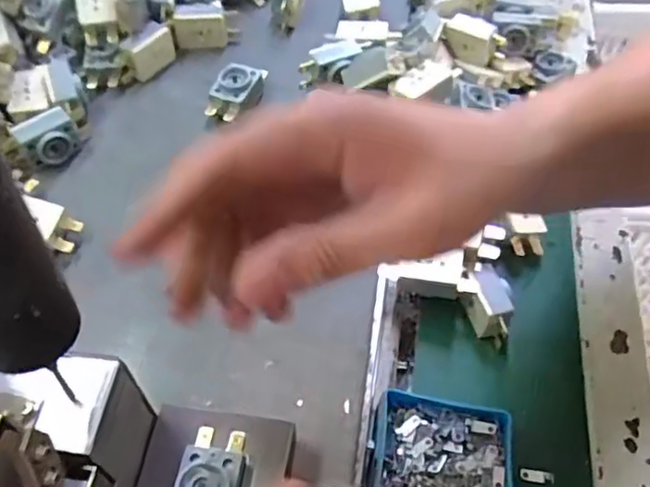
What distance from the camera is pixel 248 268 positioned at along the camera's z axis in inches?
7.47

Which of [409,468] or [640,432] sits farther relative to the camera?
[640,432]

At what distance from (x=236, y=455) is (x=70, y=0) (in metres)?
0.368

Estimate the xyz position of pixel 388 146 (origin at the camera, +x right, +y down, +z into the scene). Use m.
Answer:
(0.020, -0.030, 0.196)

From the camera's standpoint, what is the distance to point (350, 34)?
1.540 feet

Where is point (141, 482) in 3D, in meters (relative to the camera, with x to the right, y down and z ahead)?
(-0.085, 0.110, 0.272)

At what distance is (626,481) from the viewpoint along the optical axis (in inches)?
12.72

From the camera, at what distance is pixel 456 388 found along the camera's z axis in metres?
0.385

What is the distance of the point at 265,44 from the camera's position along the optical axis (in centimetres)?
49.6

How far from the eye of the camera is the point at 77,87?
429 millimetres

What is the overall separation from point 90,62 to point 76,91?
1.69 inches

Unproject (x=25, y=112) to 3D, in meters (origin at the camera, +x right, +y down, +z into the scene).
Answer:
(-0.205, -0.089, 0.421)

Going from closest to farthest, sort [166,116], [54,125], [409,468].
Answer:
[409,468] < [54,125] < [166,116]

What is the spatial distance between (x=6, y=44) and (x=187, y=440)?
1.035ft

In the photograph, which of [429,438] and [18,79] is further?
[18,79]

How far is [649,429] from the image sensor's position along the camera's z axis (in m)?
0.342

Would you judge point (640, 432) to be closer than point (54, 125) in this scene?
Yes

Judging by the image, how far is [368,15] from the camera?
0.485 m

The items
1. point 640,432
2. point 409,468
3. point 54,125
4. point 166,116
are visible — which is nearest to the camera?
point 409,468

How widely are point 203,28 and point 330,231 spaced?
341 millimetres

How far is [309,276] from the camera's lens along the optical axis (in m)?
0.193

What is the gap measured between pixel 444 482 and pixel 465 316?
0.115 metres

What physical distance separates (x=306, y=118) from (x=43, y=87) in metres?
0.307
